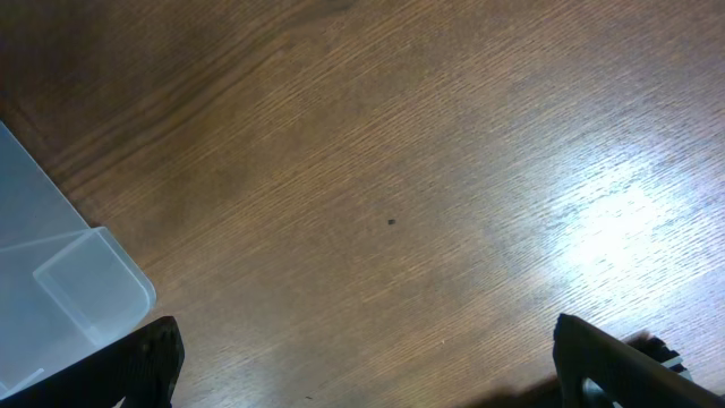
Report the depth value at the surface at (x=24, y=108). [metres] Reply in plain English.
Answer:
Somewhere near 0.260 metres.
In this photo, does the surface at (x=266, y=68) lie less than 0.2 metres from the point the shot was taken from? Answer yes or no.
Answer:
No
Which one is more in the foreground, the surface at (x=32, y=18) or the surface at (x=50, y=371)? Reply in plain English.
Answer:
The surface at (x=32, y=18).
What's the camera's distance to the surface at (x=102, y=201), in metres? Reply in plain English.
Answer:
Depth: 0.272 metres.
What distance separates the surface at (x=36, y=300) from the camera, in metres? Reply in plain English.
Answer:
About 0.293 metres from the camera.
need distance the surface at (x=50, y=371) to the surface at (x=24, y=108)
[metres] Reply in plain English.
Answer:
About 0.215 metres.
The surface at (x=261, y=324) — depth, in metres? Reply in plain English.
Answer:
Looks like 0.288 metres.
